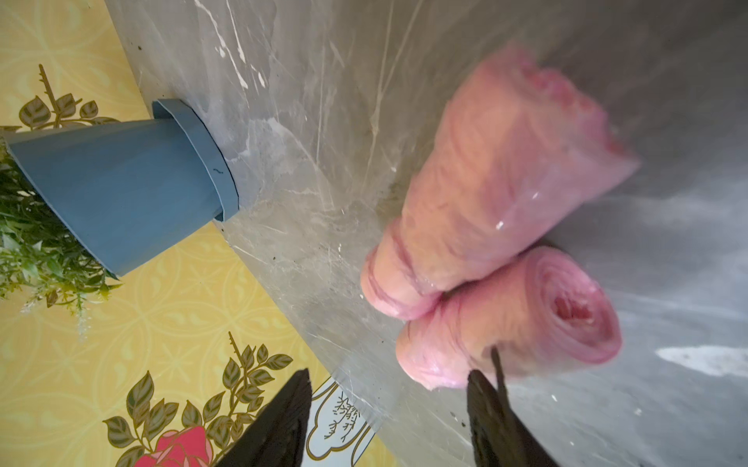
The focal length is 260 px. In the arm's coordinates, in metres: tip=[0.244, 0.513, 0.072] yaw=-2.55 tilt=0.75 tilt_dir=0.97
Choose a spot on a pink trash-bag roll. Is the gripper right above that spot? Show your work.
Pink trash-bag roll: at (536, 310)
Going straight down, the gripper lands at: (433, 317)
Offset right in the picture ≈ 0.029 m
Offset up in the picture ≈ 0.036 m
Picture right, in the arm's axes = (cos(yaw), sin(yaw)) = (cos(-2.55), sin(-2.55)) = (-0.830, -0.558)
Picture up, in the arm's axes = (-sin(yaw), cos(yaw)) = (0.558, -0.830)
Move = offset right × picture right + offset up × picture up = 0.029 × (-0.830, -0.558) + 0.036 × (0.558, -0.830) = (-0.004, -0.046) m
Goal = tip + move = (0.244, 0.513) + (-0.004, -0.046) = (0.240, 0.467) m
Length of the move = √((-0.004)² + (-0.046)²) = 0.046 m
Lined up (within 0.02 m)? 0.046 ≥ 0.02, so no
